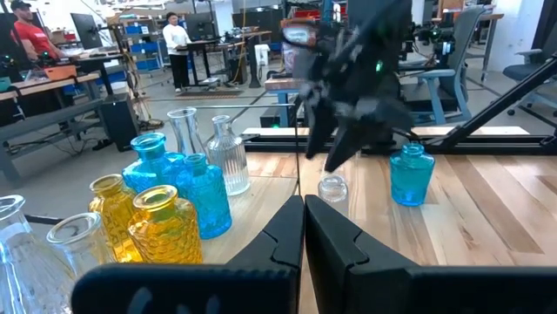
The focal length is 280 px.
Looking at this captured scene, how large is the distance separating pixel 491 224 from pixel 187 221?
433mm

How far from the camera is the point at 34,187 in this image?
257.4 cm

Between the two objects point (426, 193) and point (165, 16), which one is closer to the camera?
point (426, 193)

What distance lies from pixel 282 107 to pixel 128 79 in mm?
3557

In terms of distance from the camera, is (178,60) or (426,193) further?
(178,60)

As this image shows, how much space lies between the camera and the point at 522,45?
372.1cm

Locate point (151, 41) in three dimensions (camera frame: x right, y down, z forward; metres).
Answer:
(-2.240, -2.062, 4.886)

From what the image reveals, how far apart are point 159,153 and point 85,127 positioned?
3831mm

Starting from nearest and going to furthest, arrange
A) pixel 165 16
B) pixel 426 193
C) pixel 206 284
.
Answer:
pixel 206 284, pixel 426 193, pixel 165 16

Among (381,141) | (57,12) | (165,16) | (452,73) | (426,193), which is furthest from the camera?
(165,16)

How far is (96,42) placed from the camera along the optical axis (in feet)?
12.036

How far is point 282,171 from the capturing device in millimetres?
634

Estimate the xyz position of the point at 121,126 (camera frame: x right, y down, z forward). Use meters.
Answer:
(-1.855, -0.384, 3.274)

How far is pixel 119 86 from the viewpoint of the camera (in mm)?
4403

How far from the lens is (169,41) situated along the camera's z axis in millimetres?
4620

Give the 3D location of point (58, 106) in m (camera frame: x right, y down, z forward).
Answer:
(-2.642, -0.631, 3.327)

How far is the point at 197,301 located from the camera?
35 mm

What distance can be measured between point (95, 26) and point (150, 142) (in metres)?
4.251

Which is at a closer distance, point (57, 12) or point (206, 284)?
point (206, 284)

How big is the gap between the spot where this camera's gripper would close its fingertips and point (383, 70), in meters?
0.265

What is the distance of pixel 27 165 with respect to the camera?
307.7 cm

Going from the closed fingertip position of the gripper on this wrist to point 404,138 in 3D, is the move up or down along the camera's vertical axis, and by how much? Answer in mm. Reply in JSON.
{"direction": "up", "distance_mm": 71}

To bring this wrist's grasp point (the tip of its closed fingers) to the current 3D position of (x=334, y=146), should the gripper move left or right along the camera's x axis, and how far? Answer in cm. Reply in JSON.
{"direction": "right", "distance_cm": 5.5}

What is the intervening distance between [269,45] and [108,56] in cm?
250.6

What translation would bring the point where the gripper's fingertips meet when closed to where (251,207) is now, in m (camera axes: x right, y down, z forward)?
(-0.054, 0.055, 0.333)

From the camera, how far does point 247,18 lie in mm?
4728

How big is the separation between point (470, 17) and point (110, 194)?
2223 mm
